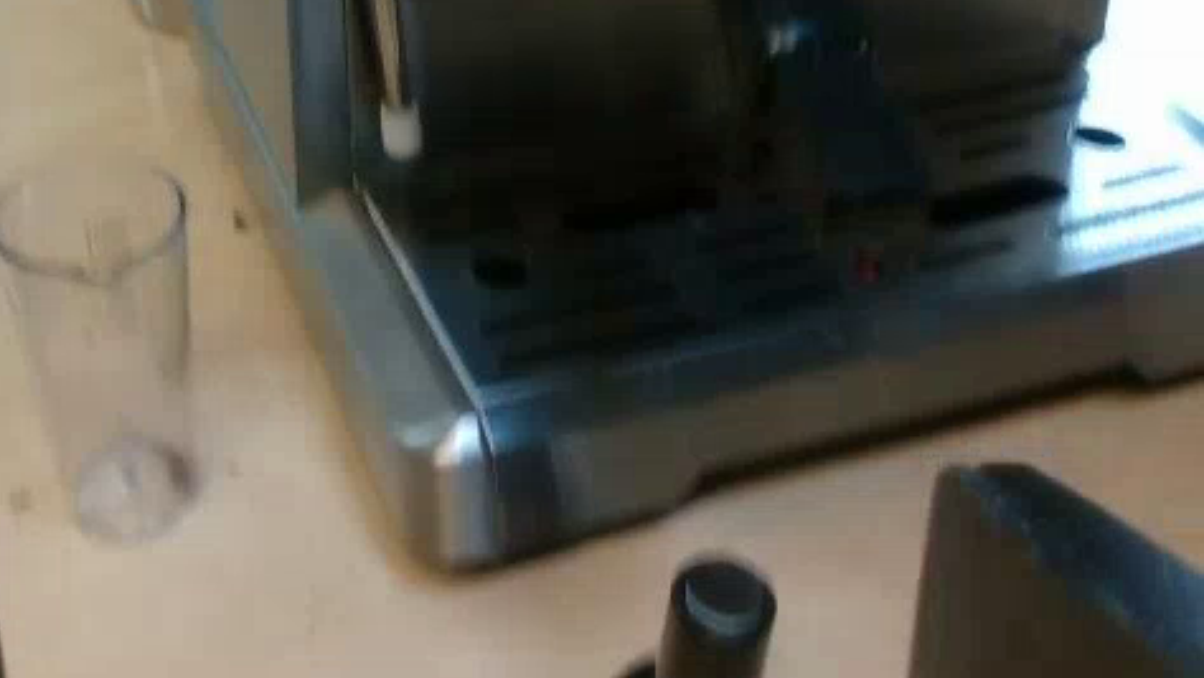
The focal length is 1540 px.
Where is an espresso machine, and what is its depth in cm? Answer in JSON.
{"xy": [654, 3], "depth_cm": 50.5}
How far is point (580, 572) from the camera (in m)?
0.451
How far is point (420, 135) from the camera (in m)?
0.487
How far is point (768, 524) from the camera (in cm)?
46.5
